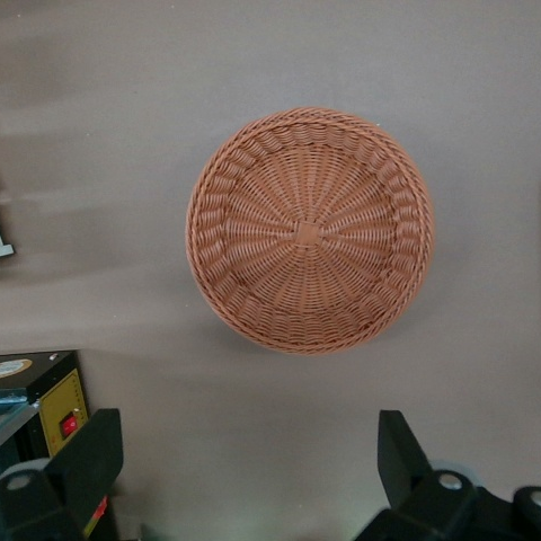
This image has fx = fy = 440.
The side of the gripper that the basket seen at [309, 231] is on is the right.
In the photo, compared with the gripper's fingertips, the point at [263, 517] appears lower.
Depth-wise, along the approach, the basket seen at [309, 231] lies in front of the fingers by 0.41 meters.
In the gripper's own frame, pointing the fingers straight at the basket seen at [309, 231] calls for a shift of 0.04 meters right and 0.04 meters up.
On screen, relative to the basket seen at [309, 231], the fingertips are lower.
